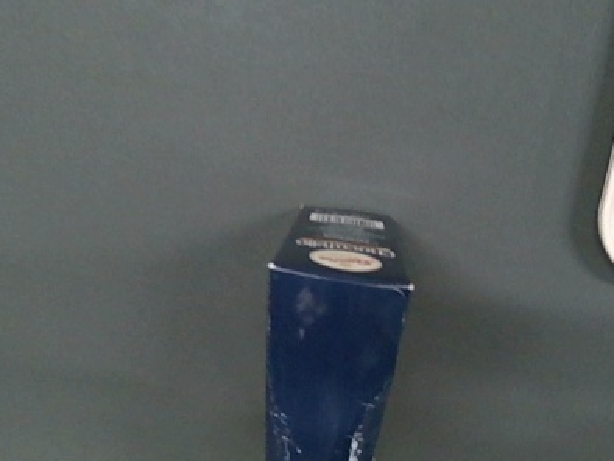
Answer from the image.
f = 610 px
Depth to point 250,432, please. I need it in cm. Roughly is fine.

That's 30 cm.

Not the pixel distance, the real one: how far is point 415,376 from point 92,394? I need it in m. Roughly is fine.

About 0.16 m.

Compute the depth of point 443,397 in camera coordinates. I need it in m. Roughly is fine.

Somewhere near 0.29 m.

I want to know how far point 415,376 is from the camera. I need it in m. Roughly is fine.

Depth: 0.29 m.

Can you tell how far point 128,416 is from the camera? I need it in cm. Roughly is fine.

31 cm or so.

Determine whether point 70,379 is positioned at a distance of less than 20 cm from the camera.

Nope

